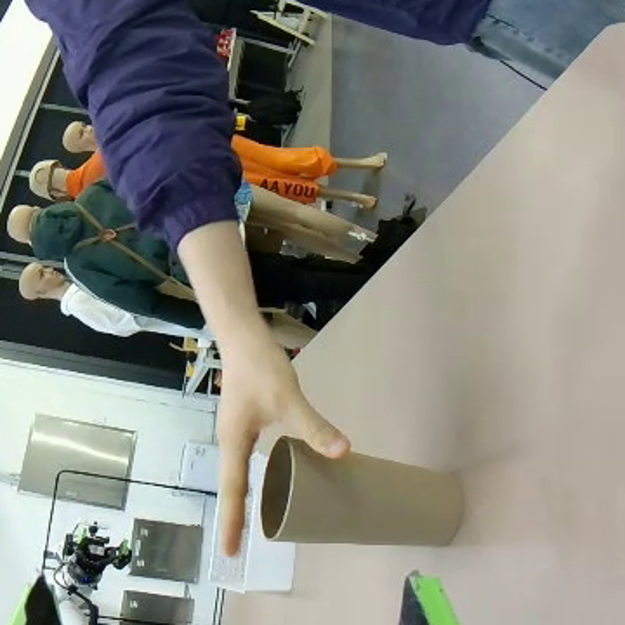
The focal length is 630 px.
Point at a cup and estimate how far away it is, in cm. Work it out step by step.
Location: (358, 499)
Edges: (355, 543), (369, 457)
Span in pixels = sqrt((369 - 355)^2 + (543 - 457)^2) = 87 px
True span: about 6.7 cm
Depth = focal length * true span / span in pixels = 630 * 6.7 / 87 = 48.5 cm
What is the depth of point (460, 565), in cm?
48.7
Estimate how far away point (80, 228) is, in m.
2.154
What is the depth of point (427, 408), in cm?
59.8
